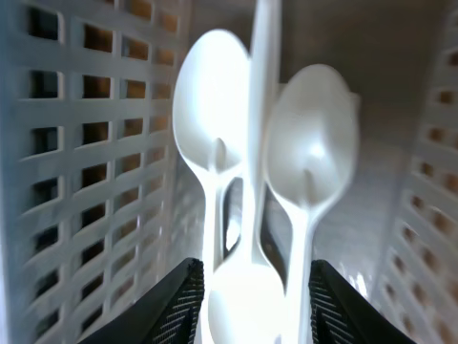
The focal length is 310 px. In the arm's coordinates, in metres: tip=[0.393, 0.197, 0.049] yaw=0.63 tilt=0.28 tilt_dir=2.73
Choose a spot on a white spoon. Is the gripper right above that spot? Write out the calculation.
White spoon: pixel (245, 296)
Spot straight below the gripper: (271, 222)
Gap right in the picture ≈ -0.012 m
Gap up in the picture ≈ -0.035 m
Picture right, in the arm's axes = (cos(yaw), sin(yaw)) = (cos(0.63), sin(0.63)) = (0.808, 0.589)
Picture up, in the arm's axes = (-sin(yaw), cos(yaw)) = (-0.589, 0.808)
Move = gap right × picture right + gap up × picture up = -0.012 × (0.808, 0.589) + (-0.035) × (-0.589, 0.808) = (0.011, -0.035) m
Target = tip + move = (0.393, 0.197) + (0.011, -0.035) = (0.404, 0.162) m
Length of the move = √(0.011² + (-0.035)²) = 0.037 m
Lined up (within 0.02 m)? 0.037 ≥ 0.02, so no
